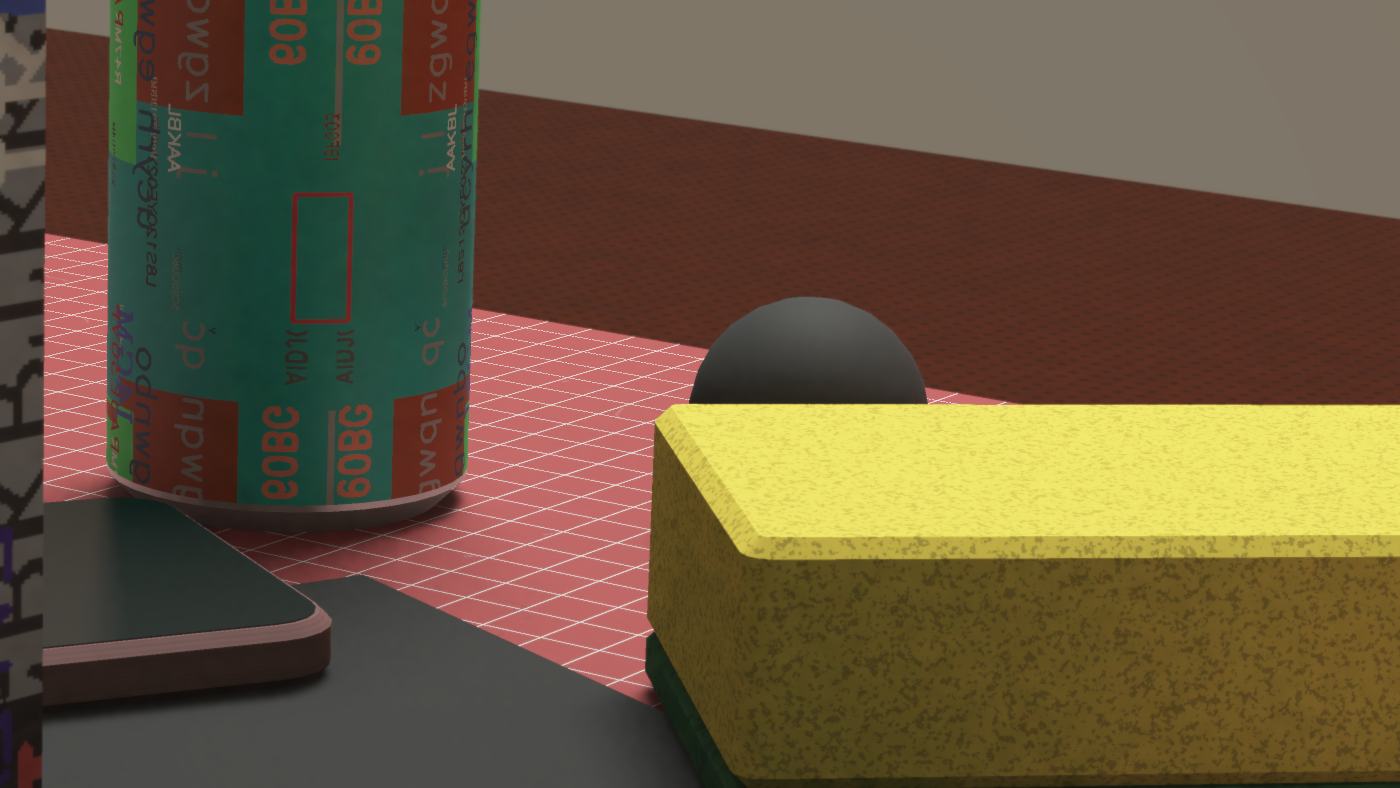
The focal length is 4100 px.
Prompt: Less than 10 m between the lens and the point at <916, 319>?
Response: Yes

Prompt: Compared to the point at <912, 442>, how much farther from the lens is the point at <1075, 216>?
Response: About 4.52 m.

Prompt: For this photo, is the point at <439, 53> or the point at <1068, 209> closer to the camera?
Response: The point at <439, 53> is in front.

Prompt: Quick one: depth of the point at <1030, 257>?
Response: The camera is 4.75 m from the point at <1030, 257>.

Prompt: What's the depth to the point at <40, 171>?
Response: The point at <40, 171> sits about 0.33 m away.

Prompt: If you measured straight from the point at <1075, 216> to the point at <1030, 257> with a ruler, what would you get?
Response: Just about 0.29 m.

